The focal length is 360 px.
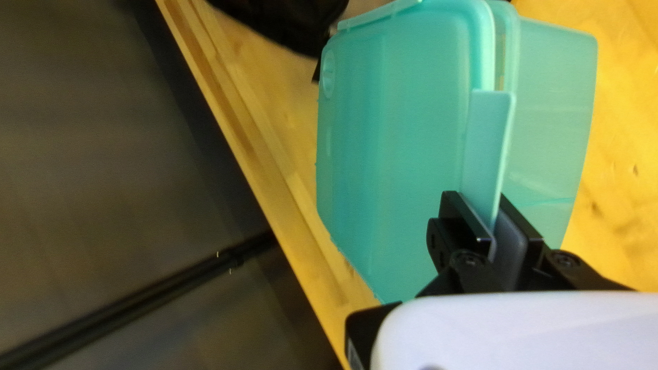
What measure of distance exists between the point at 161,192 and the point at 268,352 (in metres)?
0.376

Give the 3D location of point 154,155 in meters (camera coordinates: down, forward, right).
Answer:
(-0.074, 0.719, -0.344)

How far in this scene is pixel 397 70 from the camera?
19.2 cm

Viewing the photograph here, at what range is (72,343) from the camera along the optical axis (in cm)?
49.6

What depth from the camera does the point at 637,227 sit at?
0.400m

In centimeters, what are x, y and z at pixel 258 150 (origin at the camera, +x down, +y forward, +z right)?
(-7.1, 61.6, -11.6)

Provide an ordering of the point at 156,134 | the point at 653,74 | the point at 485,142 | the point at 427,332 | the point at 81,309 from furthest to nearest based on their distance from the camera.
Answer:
the point at 156,134 → the point at 81,309 → the point at 653,74 → the point at 485,142 → the point at 427,332

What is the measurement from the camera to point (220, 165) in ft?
2.710

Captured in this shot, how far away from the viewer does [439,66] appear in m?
0.165

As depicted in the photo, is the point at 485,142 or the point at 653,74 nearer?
the point at 485,142

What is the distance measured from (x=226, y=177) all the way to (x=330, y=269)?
14.45 inches

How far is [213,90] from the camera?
2.092 feet

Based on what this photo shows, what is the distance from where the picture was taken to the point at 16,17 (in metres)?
0.630

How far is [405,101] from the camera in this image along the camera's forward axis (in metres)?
0.188

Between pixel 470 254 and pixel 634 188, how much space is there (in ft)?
1.320

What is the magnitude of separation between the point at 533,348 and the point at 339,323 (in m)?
0.567

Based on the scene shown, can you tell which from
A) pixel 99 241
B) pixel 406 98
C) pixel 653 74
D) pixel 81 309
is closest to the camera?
pixel 406 98

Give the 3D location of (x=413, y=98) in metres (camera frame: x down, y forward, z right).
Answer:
(-0.048, 0.183, 0.044)

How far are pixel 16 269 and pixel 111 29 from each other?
1.718 feet

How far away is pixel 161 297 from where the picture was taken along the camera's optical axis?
0.611 meters

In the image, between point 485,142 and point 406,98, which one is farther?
point 406,98

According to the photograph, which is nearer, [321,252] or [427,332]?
[427,332]

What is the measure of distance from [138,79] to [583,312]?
0.865 m
